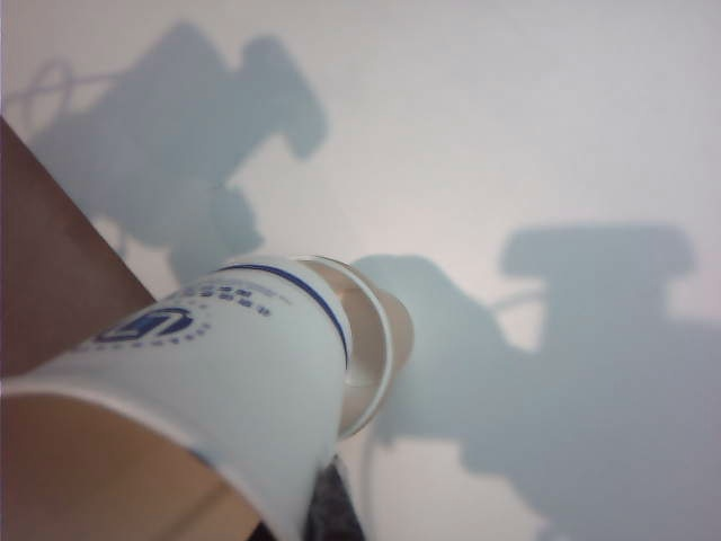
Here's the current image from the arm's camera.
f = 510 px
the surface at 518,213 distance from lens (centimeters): 27.6
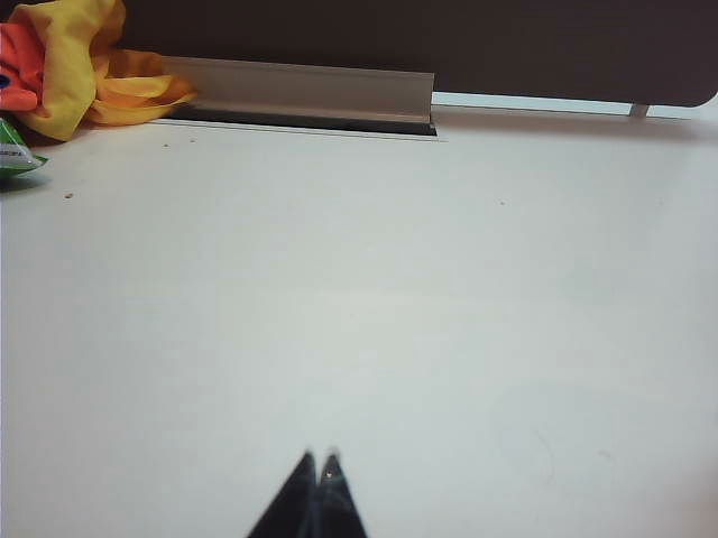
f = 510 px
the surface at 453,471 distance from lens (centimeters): 24.8
